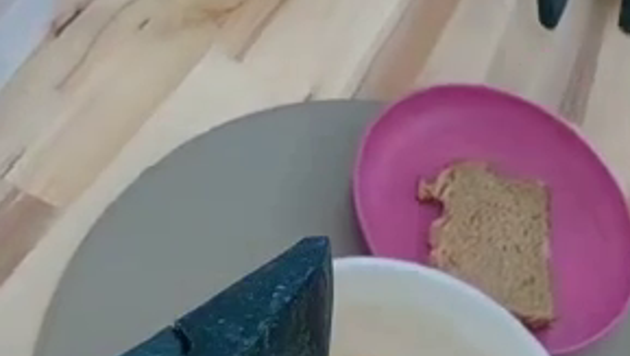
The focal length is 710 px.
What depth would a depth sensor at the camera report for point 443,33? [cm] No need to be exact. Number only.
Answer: 56
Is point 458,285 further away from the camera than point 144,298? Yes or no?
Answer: no
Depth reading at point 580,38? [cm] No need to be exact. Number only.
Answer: 61
